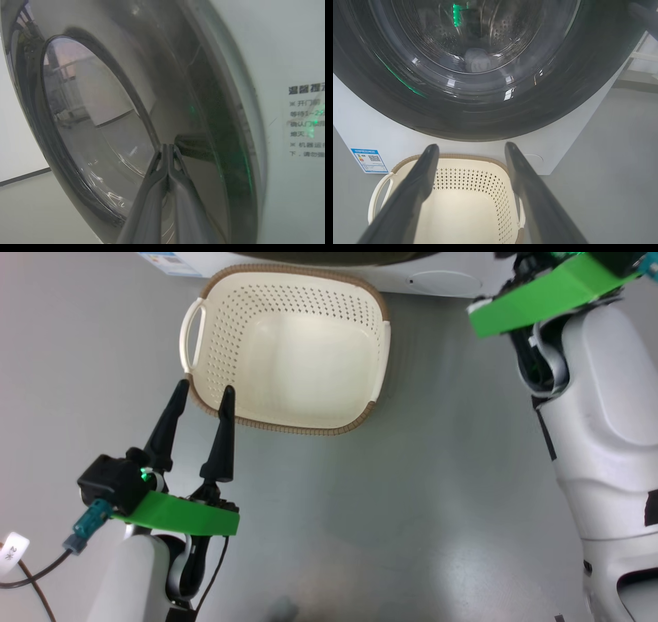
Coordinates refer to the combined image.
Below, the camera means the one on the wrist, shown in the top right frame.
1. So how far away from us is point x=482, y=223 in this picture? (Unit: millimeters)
417 mm
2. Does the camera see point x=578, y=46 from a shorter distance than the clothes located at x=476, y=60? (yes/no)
yes
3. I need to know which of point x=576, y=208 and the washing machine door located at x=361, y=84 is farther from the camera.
point x=576, y=208
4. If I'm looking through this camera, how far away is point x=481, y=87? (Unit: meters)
0.315 m
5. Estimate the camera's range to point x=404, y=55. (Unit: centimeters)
25.9 cm
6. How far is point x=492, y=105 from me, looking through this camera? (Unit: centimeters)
31.1 cm
